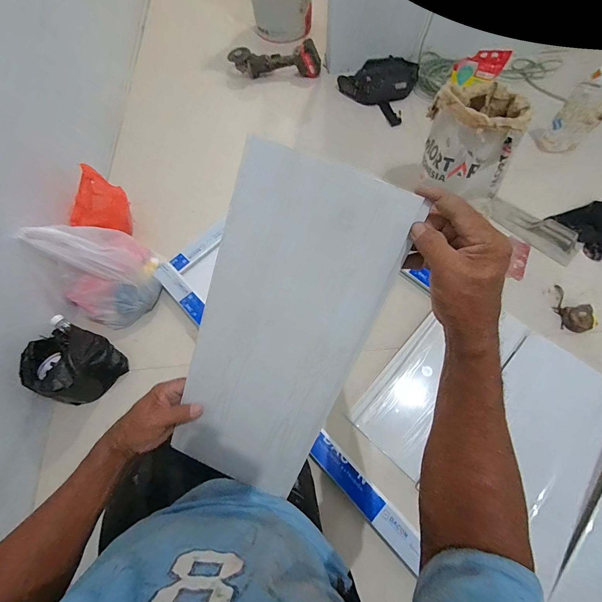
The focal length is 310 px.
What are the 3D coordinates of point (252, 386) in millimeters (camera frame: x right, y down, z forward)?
(-70, 124, 448)

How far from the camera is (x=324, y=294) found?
397mm

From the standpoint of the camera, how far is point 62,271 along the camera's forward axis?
2.764ft

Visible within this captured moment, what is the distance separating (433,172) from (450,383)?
0.651 meters

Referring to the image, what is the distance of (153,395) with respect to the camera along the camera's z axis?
0.469 metres

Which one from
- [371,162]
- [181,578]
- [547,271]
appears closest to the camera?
[181,578]

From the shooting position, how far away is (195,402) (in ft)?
1.532

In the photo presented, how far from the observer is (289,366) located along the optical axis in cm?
43.0

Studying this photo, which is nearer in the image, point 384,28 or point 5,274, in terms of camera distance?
point 5,274

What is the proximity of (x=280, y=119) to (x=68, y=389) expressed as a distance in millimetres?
1342

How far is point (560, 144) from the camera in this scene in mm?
1072

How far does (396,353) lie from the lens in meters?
0.826

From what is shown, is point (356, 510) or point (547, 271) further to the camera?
point (547, 271)

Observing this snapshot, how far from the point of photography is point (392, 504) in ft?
2.246

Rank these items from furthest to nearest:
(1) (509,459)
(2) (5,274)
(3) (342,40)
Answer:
(3) (342,40)
(2) (5,274)
(1) (509,459)

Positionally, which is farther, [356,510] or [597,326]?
[597,326]

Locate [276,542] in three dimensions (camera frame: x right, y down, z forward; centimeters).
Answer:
(-2.4, 24.5, 31.3)

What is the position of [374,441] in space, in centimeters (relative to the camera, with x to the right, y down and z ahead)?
(18.0, 34.4, 75.7)

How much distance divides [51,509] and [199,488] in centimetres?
19.9

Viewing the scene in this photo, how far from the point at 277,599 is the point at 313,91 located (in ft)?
5.242

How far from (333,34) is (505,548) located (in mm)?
1685

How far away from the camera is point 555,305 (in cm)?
87.4

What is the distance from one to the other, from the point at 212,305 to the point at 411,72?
1.299 m
